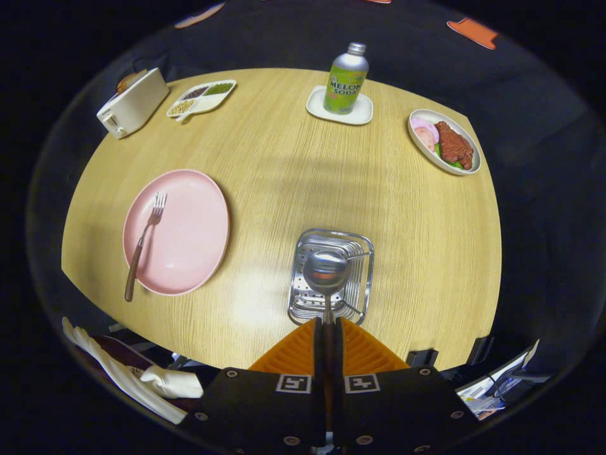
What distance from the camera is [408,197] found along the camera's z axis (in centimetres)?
31.3

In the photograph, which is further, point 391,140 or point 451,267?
point 391,140

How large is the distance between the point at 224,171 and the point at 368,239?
0.264m

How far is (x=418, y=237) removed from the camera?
29.2 cm

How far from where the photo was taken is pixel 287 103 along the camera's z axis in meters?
0.368

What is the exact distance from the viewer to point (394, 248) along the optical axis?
287 mm

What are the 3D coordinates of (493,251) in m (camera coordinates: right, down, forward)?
(0.386, 0.051, 0.285)

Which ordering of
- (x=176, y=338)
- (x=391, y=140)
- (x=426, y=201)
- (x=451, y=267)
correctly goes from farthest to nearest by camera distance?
1. (x=391, y=140)
2. (x=426, y=201)
3. (x=451, y=267)
4. (x=176, y=338)

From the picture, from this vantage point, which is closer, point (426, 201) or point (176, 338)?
point (176, 338)

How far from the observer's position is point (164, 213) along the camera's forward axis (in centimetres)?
28.8

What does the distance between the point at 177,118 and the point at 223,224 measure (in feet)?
1.096

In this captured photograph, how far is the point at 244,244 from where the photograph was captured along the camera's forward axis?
28.8 cm

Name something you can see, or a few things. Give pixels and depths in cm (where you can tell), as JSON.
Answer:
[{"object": "pale wood-grained counter", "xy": [280, 158], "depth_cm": 32.9}, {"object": "shiny silver wire holder", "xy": [358, 252]}, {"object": "green bottle", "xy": [347, 81], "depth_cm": 25.5}, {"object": "plate", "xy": [188, 237], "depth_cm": 28.2}, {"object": "white coaster", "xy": [317, 105], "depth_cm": 36.1}]

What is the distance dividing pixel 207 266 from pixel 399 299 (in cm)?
28.3

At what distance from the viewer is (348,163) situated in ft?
1.078

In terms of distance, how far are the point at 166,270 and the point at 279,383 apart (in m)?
0.288

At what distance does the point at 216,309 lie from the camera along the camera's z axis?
25.7 cm

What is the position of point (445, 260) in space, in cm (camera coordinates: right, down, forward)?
(23.6, 6.1, 28.1)
